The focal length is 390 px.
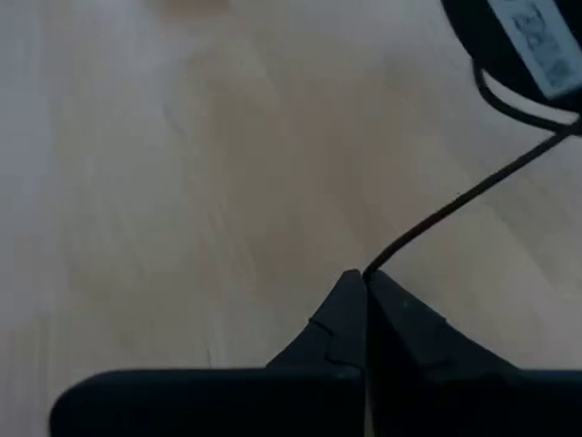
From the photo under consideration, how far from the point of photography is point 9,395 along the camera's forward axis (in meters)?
0.110

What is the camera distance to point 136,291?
11.9 centimetres

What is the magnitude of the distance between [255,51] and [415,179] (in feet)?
0.290

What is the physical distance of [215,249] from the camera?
0.401ft

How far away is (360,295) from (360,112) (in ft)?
0.259

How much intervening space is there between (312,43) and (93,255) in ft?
0.378

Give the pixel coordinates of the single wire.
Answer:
(367, 270)

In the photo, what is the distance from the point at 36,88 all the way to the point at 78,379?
124 mm

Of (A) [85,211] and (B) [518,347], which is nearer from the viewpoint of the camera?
(B) [518,347]

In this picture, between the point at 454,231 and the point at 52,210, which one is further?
the point at 52,210

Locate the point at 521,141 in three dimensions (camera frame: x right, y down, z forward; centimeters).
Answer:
(7.8, -2.6, 12.6)

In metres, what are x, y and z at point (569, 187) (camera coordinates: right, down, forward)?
(0.087, -0.010, 0.115)

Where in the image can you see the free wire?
[457,199]

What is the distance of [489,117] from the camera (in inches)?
5.21

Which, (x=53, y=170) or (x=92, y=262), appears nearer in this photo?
(x=92, y=262)

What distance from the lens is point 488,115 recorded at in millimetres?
133

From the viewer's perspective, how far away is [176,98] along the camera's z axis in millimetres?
157

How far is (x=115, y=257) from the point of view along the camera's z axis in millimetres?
126

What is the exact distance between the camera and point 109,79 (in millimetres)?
168
